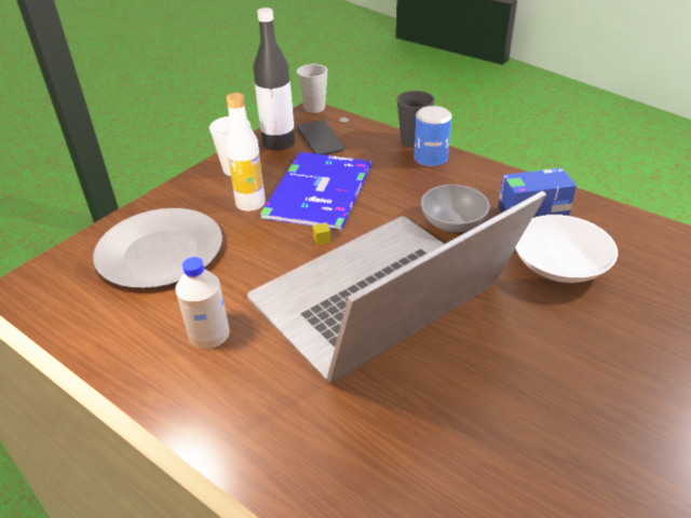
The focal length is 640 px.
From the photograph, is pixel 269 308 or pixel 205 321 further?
pixel 269 308

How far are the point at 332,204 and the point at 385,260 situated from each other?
0.204 metres

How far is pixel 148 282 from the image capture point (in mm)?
1099

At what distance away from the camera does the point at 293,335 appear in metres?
0.998

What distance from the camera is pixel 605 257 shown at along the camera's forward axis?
1.104 meters

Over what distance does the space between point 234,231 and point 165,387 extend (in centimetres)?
37.9

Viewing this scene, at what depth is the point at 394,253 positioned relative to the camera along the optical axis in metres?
1.146

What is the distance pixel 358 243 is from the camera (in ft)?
3.837

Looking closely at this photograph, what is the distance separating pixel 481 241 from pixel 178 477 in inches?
19.69

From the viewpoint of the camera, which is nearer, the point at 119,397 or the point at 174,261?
the point at 119,397

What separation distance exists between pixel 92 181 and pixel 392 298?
74.84 inches

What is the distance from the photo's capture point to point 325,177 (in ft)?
4.417

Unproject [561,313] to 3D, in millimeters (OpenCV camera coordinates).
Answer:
(350, 88, 1036)

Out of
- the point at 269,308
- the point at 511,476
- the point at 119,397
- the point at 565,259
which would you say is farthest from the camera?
the point at 565,259

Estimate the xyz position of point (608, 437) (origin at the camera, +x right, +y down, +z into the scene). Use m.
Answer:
(0.351, 0.239, 0.856)

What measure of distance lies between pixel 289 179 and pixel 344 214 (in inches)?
6.78

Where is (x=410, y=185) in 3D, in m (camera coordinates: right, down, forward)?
(0.136, -0.154, 1.334)

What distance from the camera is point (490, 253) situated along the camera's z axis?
0.955 metres

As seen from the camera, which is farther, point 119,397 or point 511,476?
point 119,397

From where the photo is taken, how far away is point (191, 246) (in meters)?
1.188

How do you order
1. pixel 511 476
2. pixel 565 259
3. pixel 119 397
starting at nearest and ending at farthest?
pixel 511 476 → pixel 119 397 → pixel 565 259

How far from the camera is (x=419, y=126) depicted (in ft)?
4.391

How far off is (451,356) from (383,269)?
213 mm
